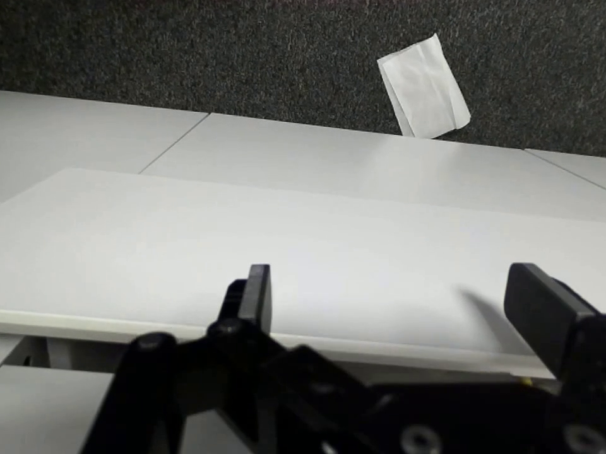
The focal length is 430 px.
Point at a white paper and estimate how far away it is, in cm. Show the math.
Pixel: (427, 99)
Opposite edges: (392, 104), (454, 78)
Size in the image = √((454 − 392)² + (104 − 78)²) = 67 px
Physical size ≈ 13.5 cm
Depth = focal length × physical size / size in the image = 430 × 13.5 / 67 = 86.6 cm
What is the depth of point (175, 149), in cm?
54.5
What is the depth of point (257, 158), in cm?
55.2
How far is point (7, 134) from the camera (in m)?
0.525
